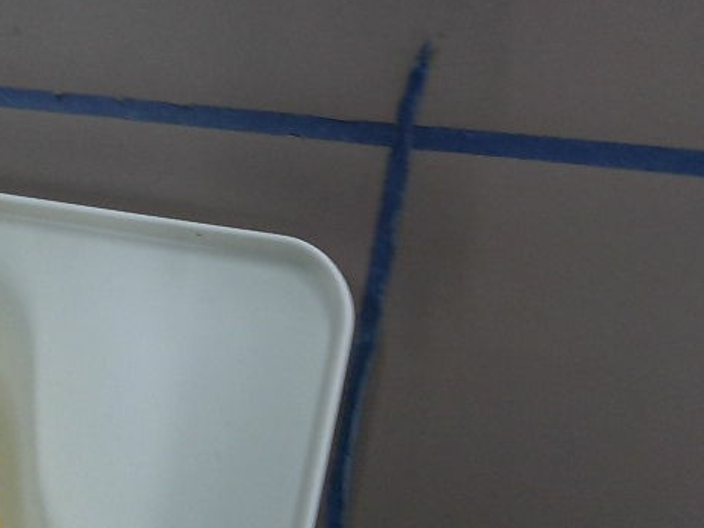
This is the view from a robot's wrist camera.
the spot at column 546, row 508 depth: 26.6 centimetres
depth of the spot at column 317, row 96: 29.8 centimetres
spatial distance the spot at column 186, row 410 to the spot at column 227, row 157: 10.9 centimetres
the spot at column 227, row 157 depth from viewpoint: 30.7 centimetres
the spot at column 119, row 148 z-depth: 32.1 centimetres
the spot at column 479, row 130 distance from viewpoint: 28.0 centimetres
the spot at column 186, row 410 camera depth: 30.2 centimetres
